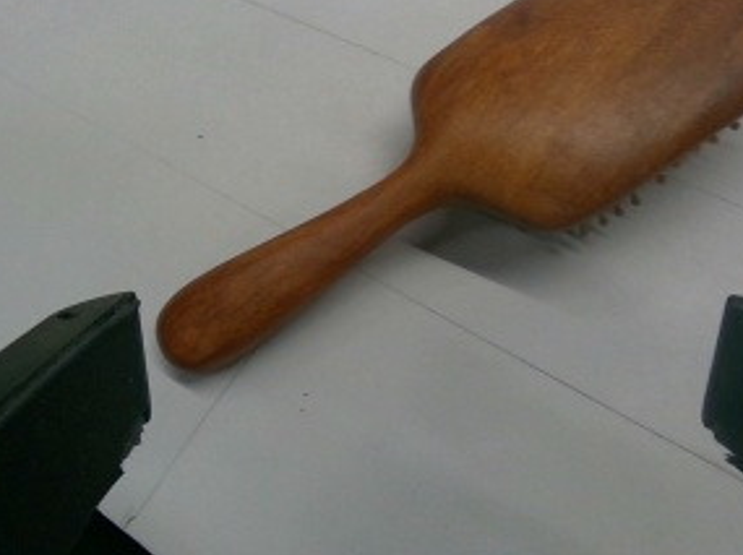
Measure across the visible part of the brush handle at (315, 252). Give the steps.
True span: about 9.7 cm
Endpoints: (164, 353), (420, 183)
Span in pixels = sqrt((420 - 164)^2 + (353 - 183)^2) = 307 px
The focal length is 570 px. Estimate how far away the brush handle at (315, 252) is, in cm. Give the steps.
Distance from the camera = focal length * true span / span in pixels = 570 * 9.7 / 307 = 18.0 cm
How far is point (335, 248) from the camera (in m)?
0.18
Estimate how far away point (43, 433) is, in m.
0.07
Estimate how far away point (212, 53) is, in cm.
25.2
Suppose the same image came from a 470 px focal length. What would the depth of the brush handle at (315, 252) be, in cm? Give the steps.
Distance from the camera = focal length * true span / span in pixels = 470 * 9.7 / 307 = 14.9 cm
